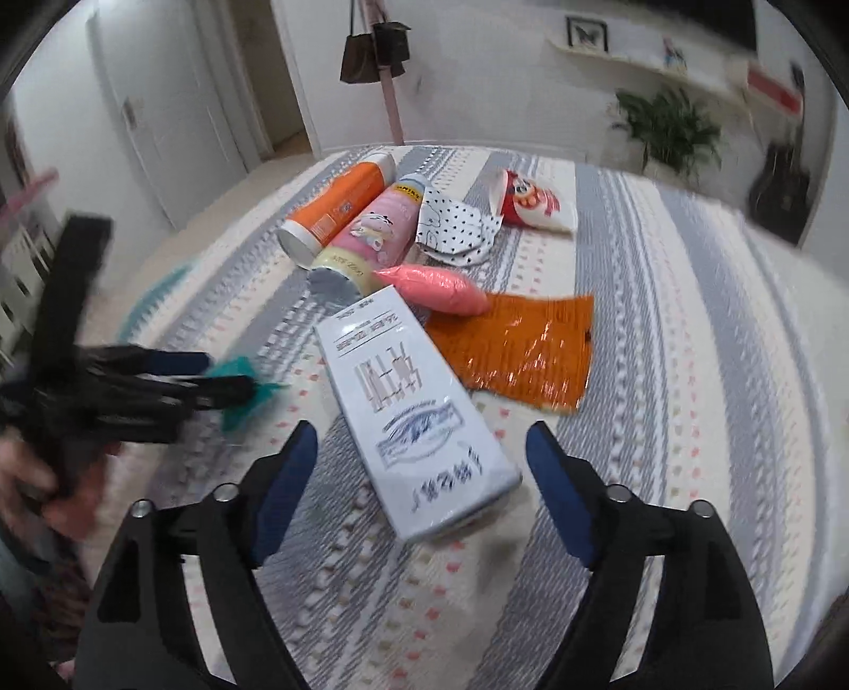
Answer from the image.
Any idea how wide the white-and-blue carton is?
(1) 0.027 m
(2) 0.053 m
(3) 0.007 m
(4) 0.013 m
(2)
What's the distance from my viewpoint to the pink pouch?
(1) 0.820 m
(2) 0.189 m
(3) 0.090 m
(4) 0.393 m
(2)
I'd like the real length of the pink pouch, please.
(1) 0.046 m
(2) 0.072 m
(2)
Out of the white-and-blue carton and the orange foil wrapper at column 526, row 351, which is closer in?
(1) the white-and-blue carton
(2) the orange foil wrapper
(1)
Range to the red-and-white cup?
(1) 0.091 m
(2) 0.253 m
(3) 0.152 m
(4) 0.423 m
(2)
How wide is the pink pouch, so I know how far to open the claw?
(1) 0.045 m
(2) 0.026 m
(2)
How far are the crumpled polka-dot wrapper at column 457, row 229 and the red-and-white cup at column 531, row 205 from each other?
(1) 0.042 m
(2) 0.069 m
(2)
